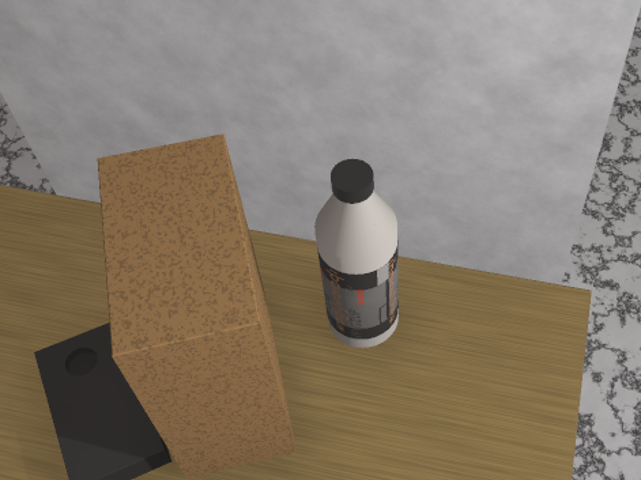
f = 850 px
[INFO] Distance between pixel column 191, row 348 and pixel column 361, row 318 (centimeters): 20.4 centimeters
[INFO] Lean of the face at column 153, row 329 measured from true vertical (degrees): 90°
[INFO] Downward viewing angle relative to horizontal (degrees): 54°
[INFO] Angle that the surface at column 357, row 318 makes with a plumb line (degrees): 0°
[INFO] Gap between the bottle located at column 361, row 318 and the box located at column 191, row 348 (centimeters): 4.9 centimeters
